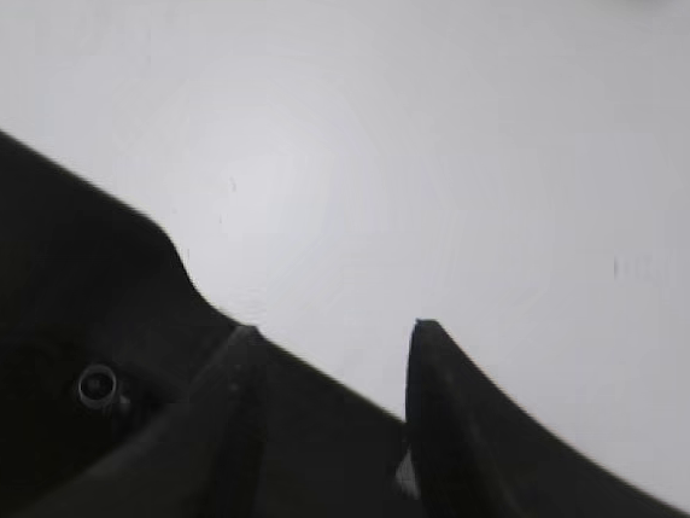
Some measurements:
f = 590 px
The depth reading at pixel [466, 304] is thirty-three centimetres.
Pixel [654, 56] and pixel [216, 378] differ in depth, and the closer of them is pixel [216, 378].
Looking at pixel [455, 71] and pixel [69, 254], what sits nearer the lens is pixel [455, 71].
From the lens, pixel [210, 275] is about thirty-two centimetres away.
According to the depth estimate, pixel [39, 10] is thirty-five centimetres from the camera.
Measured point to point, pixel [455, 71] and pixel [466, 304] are fifteen centimetres apart.
